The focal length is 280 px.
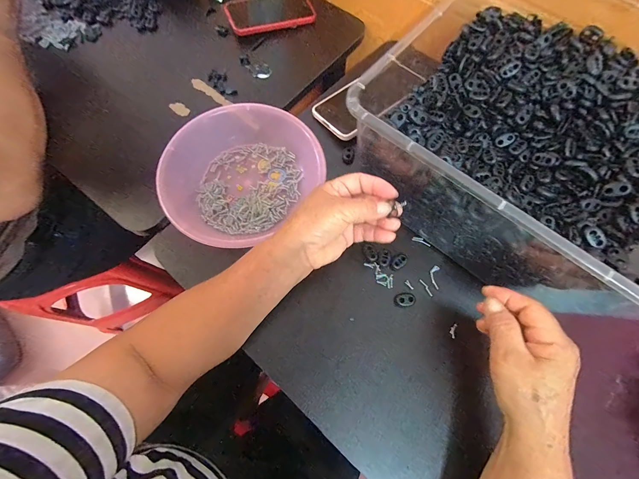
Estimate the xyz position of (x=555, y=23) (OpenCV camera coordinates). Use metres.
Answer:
(0.265, -0.242, 0.309)

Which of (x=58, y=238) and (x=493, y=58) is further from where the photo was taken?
(x=58, y=238)

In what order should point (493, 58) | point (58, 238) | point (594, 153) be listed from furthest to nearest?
1. point (58, 238)
2. point (493, 58)
3. point (594, 153)

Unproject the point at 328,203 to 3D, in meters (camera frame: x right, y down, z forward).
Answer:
(0.008, -0.033, 0.252)

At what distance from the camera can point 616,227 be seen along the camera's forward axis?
0.265 m

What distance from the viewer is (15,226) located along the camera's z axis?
0.424 metres

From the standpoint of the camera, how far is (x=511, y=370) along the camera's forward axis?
215mm

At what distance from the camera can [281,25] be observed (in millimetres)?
452

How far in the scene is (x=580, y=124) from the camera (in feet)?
0.963

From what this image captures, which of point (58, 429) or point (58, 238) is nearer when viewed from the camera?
point (58, 429)

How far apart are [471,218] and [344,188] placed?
12.1 cm

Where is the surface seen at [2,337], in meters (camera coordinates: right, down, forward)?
(-1.139, 0.352, 0.989)

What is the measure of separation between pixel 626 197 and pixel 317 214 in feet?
0.986

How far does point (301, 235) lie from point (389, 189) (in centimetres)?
9.8

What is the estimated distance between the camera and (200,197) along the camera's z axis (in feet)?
1.127

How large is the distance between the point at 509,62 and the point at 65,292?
0.914 meters

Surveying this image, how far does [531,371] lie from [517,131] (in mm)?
253

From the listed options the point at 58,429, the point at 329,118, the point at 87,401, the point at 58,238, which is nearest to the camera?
the point at 58,429

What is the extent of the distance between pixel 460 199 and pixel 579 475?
1233mm

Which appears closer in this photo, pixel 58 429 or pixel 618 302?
pixel 58 429

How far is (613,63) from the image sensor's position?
0.946 feet

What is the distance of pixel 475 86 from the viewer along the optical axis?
0.318 meters

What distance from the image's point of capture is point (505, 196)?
0.278m
